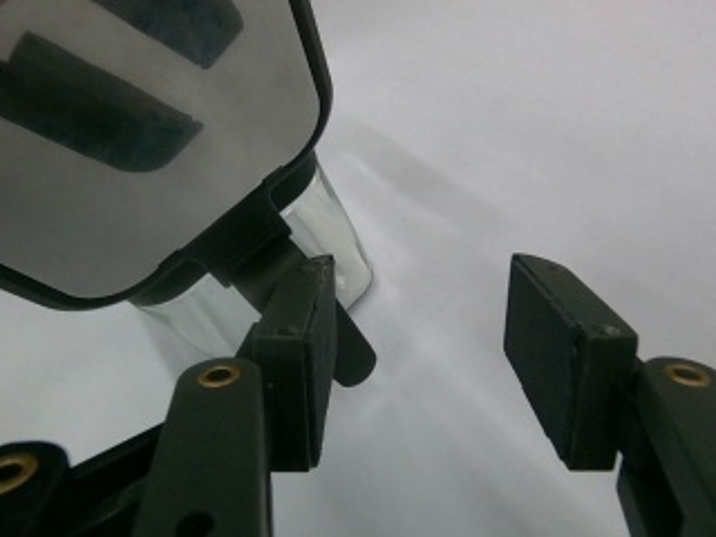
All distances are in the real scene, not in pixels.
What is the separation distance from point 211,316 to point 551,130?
0.547 ft

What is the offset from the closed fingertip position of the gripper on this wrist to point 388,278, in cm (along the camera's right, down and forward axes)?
(-0.2, -0.2, 8.9)

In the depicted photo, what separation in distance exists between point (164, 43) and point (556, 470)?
148 millimetres

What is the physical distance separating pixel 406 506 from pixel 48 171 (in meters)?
0.133

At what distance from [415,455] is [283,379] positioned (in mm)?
102

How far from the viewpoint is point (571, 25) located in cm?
25.1

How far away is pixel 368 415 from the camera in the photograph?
17.2 centimetres

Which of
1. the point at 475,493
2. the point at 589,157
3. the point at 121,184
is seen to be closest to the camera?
the point at 121,184

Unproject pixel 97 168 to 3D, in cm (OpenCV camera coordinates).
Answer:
(-4.3, -1.7, 8.3)

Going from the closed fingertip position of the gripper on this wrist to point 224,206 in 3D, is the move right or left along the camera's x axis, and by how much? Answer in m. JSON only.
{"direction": "left", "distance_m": 0.044}

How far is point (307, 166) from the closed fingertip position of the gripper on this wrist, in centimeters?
5.2

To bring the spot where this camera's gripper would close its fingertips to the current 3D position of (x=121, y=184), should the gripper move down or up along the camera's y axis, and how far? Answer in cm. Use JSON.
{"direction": "up", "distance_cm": 2.1}

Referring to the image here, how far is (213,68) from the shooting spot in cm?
8.5

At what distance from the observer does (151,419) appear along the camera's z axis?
20.0 centimetres

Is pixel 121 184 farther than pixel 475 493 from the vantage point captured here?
No

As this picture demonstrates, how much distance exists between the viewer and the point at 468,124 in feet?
0.770

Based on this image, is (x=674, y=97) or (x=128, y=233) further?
(x=674, y=97)

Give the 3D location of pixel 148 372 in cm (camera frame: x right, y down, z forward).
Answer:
(-9.0, 4.5, 21.4)

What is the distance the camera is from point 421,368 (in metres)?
0.175

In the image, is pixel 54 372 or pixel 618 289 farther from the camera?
pixel 54 372

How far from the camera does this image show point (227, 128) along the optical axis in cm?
9.5

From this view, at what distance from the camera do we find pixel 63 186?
81 mm

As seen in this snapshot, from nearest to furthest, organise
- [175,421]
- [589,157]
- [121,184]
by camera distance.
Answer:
[175,421]
[121,184]
[589,157]

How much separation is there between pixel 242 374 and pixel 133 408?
16.2 centimetres

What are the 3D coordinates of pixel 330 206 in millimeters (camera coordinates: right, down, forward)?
(-9, -20, 157)

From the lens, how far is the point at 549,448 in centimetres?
14.8

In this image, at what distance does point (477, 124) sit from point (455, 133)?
0.038 ft
